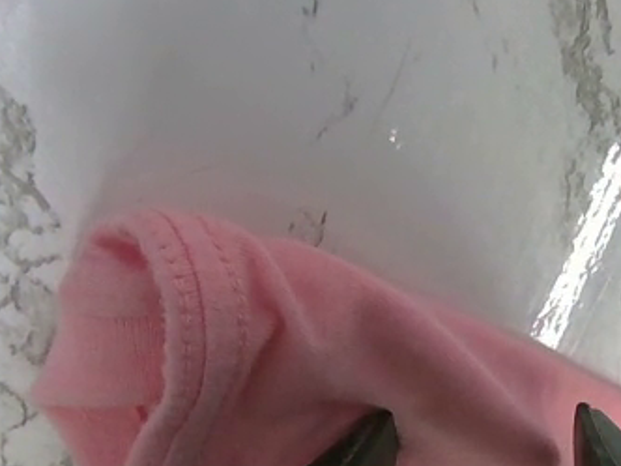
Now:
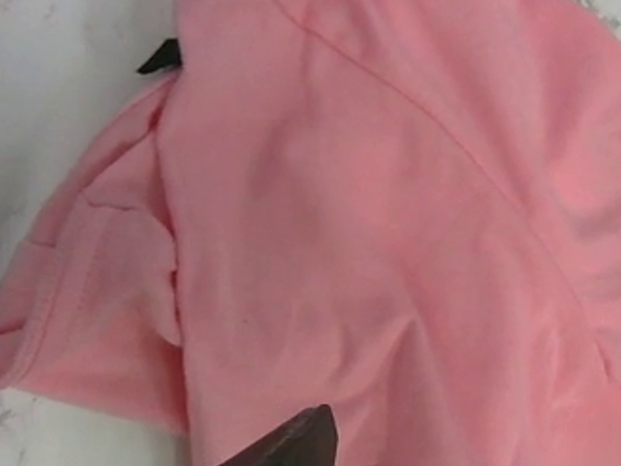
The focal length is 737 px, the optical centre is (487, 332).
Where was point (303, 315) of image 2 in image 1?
out of view
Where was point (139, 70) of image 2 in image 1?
out of view
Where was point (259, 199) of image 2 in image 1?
out of view
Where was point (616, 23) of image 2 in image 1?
out of view
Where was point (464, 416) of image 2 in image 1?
out of view
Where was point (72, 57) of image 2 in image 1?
out of view
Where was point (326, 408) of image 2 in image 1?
on the gripper
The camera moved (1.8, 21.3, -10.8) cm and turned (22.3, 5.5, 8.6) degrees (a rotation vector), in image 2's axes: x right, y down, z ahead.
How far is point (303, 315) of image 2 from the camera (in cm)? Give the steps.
Same point in image 1: out of view, so can't triangulate
Depth by eye ≈ 22.6 cm
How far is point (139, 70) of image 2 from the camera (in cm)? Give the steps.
Same point in image 1: out of view, so can't triangulate
Depth by eye ≈ 21.2 cm
